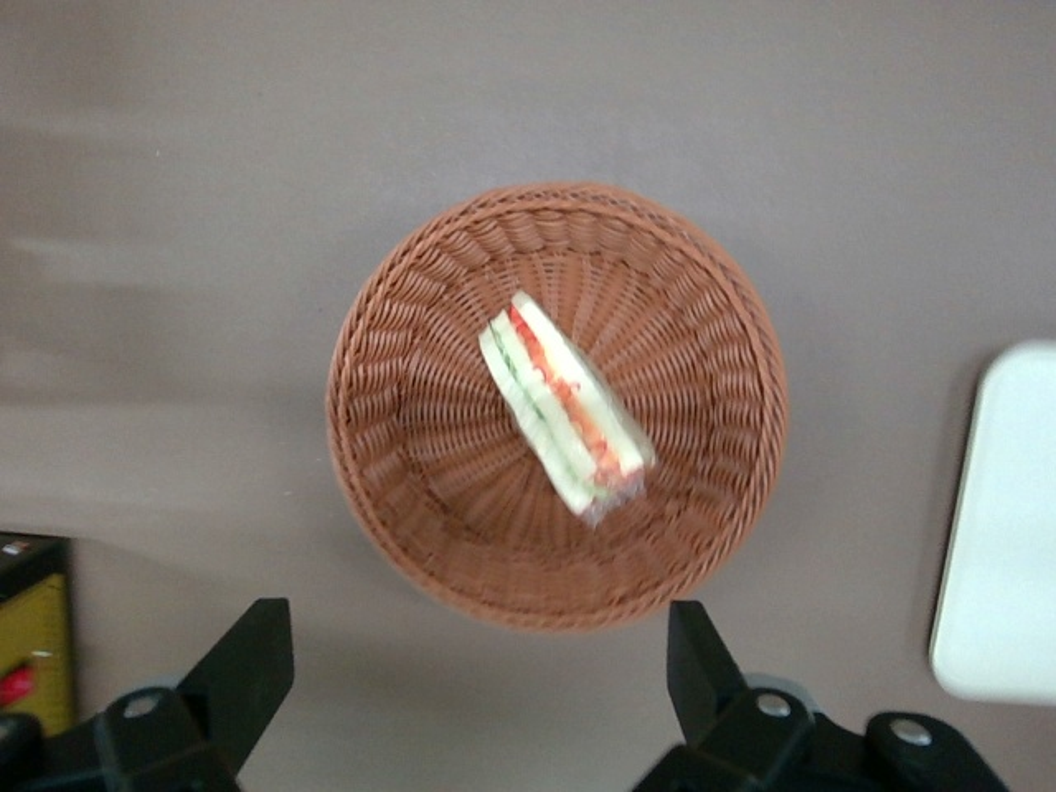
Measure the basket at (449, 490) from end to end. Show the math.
Actual size ≈ 29.1 cm
Edge pixels: (327, 406), (786, 406)
Size in the image = 786 - 327 = 459 px
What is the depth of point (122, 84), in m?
0.430
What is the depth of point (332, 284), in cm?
45.1
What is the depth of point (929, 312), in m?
0.444
